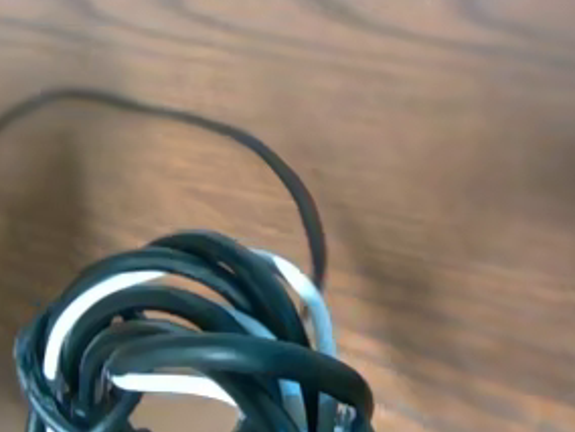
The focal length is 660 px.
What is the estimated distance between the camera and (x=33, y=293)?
394 millimetres

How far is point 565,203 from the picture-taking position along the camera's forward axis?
31.4 cm

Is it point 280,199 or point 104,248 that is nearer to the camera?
point 280,199

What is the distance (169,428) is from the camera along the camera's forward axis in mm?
333

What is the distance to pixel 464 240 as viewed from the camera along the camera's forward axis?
32.3 cm

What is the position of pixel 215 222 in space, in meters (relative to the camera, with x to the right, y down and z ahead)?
(-0.040, 0.004, 0.373)

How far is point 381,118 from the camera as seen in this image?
0.364 metres

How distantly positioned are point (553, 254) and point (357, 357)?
4.13 inches

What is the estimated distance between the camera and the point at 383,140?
35.8cm

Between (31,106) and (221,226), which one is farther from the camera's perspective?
(31,106)

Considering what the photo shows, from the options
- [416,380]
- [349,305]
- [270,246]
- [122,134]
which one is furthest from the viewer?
[122,134]

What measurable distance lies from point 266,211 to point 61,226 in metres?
0.134

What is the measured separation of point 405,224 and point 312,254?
0.166 ft

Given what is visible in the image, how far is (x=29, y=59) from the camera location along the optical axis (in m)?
0.473

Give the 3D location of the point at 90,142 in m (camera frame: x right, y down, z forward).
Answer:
(-0.126, -0.046, 0.425)

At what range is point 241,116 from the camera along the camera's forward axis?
0.395m

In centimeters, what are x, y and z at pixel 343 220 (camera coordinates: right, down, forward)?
(3.0, 0.2, 34.8)

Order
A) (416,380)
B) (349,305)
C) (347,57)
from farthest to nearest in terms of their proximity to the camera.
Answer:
(347,57) → (349,305) → (416,380)

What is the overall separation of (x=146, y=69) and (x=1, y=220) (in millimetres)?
135

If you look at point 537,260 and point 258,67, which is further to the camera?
point 258,67

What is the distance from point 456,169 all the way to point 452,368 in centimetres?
10.2

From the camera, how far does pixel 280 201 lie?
0.364 meters

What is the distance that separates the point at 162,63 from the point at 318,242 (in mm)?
170
